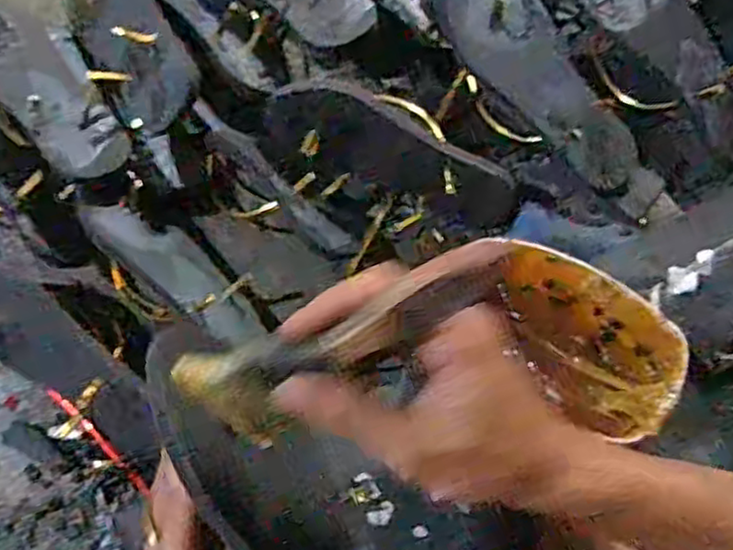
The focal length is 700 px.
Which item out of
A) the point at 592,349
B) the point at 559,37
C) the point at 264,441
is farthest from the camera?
the point at 559,37

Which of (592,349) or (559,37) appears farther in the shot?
(559,37)

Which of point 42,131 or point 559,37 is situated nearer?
point 42,131

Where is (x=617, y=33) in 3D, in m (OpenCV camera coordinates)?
(0.228, -0.215, 0.676)

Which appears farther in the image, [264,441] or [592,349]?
[592,349]

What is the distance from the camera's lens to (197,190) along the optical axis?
25.46 inches

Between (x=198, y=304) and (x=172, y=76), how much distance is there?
20.4 centimetres

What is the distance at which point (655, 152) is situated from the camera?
68.5cm

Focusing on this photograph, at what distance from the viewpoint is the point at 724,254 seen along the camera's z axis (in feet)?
2.044

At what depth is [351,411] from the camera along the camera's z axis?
304mm

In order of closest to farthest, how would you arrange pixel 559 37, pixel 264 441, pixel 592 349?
pixel 264 441
pixel 592 349
pixel 559 37

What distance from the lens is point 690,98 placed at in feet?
2.251

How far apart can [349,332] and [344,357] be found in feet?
0.038

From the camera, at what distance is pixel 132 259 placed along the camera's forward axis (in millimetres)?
602

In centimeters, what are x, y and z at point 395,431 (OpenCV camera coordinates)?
(1.2, 7.1, 30.6)

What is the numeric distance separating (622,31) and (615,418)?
36.3 cm

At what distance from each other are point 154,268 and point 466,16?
0.355 m

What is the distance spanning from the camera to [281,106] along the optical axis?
2.118 ft

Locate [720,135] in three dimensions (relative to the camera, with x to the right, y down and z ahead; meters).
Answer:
(0.333, -0.126, 0.690)

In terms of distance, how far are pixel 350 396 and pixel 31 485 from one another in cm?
42.9

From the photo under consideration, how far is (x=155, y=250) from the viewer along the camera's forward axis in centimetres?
61.7

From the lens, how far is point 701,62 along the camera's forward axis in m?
0.682

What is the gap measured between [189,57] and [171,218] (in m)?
0.140
